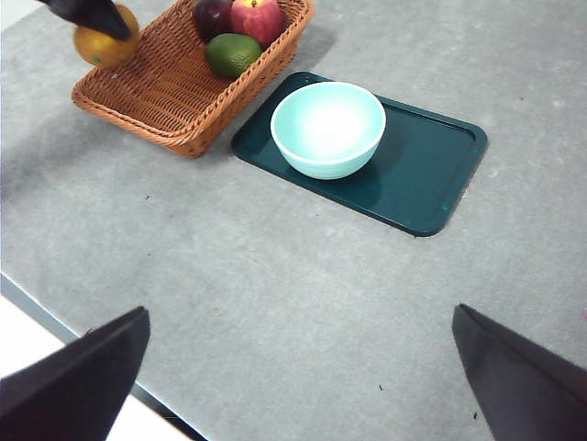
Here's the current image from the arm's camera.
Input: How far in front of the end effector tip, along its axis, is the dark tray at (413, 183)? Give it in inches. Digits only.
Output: 12.8
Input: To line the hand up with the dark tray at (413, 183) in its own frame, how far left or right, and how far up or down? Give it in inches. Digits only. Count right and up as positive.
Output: [4.7, -2.1]
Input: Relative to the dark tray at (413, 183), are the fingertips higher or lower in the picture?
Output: lower
